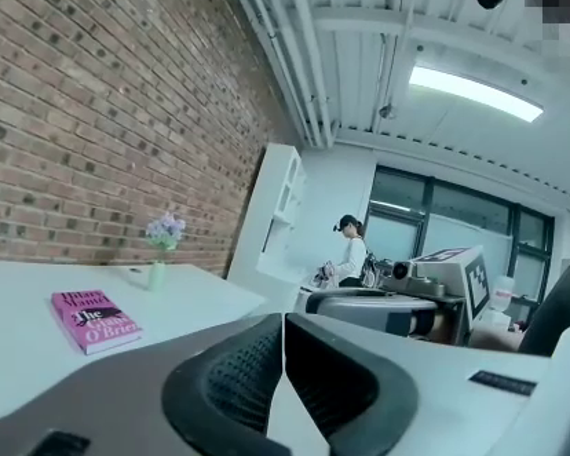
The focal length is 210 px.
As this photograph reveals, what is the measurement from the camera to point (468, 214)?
2.87 metres

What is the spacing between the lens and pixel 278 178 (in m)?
1.93

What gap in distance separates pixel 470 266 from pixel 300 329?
181mm

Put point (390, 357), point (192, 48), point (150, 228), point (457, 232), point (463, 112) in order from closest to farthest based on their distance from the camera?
point (390, 357) → point (150, 228) → point (192, 48) → point (463, 112) → point (457, 232)

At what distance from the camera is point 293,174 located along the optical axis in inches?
84.22

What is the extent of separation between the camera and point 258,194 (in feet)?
6.41

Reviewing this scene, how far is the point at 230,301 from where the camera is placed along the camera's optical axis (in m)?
1.03

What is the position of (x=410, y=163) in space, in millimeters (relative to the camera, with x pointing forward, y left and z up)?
(3006, -2069, 1038)

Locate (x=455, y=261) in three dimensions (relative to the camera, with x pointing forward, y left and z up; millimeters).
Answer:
(165, -161, -34)

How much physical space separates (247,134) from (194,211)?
33.11 inches

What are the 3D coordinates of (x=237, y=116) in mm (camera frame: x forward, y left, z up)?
(1507, 382, 893)

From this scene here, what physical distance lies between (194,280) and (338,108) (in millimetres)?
2847

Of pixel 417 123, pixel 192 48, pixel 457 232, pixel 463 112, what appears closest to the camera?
pixel 192 48

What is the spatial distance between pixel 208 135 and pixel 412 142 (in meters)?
3.11

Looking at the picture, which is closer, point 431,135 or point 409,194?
point 431,135

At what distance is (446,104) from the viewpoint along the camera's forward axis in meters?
1.84

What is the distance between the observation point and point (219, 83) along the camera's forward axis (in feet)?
3.93

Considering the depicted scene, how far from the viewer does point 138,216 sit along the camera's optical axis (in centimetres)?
96.3

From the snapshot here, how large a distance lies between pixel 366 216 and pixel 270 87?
7.907 feet

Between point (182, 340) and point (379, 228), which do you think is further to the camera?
point (379, 228)

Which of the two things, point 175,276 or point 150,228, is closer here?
point 150,228

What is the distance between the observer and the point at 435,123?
7.375ft

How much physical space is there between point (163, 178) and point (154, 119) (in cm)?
32.6
